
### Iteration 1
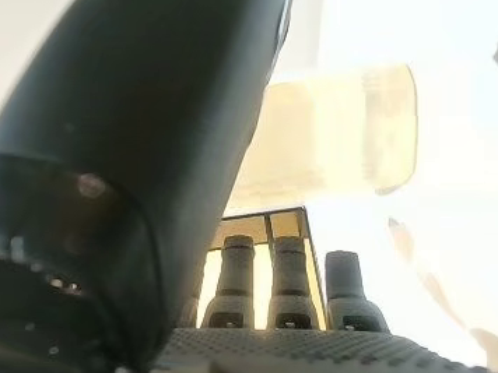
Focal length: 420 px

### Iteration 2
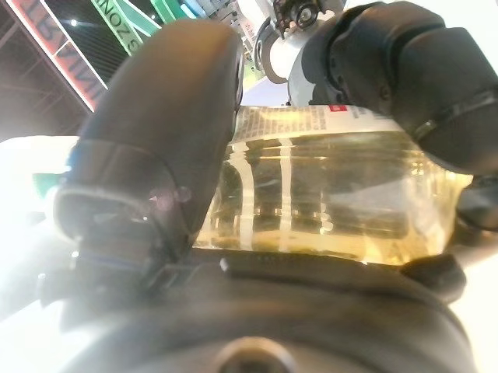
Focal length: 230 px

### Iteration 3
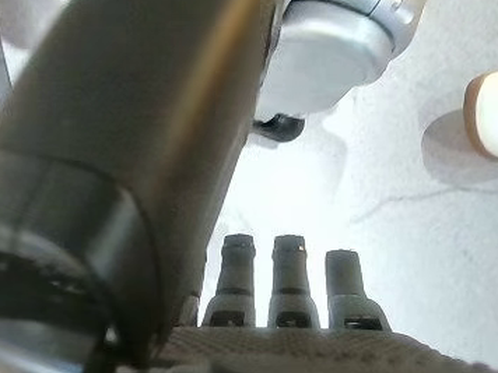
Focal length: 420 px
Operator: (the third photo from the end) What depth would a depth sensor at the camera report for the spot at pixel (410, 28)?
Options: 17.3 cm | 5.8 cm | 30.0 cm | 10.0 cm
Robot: 17.3 cm
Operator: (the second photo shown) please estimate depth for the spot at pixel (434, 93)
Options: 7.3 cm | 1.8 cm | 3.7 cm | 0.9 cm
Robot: 7.3 cm
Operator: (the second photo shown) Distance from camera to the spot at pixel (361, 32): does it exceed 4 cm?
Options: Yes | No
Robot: Yes
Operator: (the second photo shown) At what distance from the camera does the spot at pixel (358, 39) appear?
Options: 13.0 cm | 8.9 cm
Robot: 8.9 cm
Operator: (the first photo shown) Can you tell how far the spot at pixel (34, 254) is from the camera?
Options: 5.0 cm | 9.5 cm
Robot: 5.0 cm
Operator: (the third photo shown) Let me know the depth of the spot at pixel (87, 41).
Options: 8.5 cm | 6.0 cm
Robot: 6.0 cm
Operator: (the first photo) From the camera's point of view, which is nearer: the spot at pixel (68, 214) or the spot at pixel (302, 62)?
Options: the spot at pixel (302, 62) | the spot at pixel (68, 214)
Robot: the spot at pixel (68, 214)
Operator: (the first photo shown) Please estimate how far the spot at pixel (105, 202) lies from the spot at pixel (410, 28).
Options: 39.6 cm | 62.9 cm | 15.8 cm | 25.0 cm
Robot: 15.8 cm
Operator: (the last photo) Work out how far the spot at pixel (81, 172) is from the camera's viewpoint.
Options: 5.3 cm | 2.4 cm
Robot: 5.3 cm
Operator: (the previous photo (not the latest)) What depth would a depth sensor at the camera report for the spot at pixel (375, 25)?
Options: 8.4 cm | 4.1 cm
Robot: 8.4 cm
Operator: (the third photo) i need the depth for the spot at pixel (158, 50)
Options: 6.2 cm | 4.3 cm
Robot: 6.2 cm
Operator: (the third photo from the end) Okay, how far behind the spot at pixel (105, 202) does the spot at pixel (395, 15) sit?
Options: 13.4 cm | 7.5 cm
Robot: 13.4 cm
